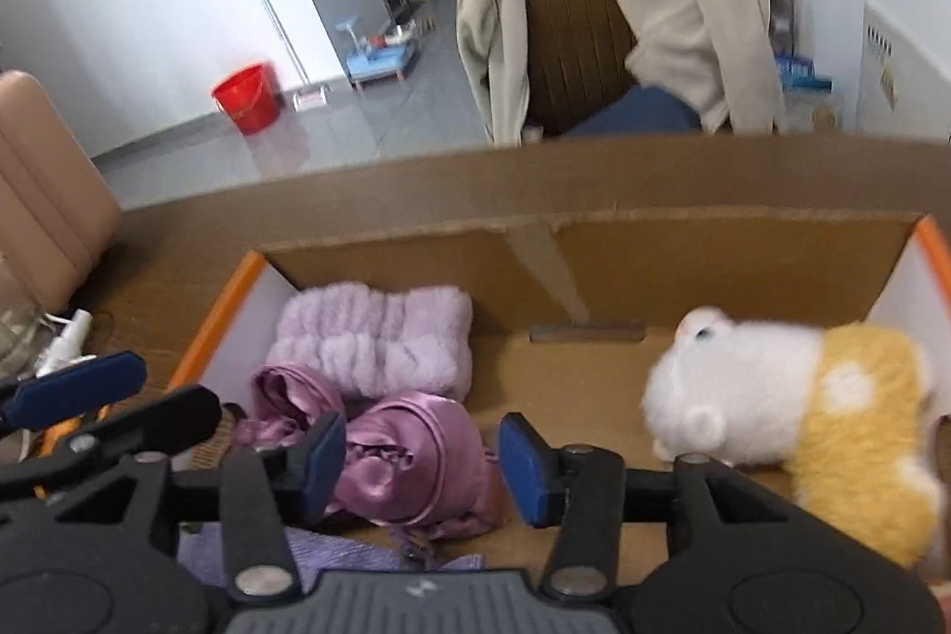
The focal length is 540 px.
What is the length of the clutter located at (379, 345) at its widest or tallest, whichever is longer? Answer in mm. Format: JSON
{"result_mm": 93}
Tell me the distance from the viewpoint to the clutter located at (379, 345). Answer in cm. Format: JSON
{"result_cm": 24.7}
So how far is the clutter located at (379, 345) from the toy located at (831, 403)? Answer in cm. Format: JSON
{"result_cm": 19.1}
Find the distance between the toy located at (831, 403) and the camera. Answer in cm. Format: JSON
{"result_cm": 13.9}
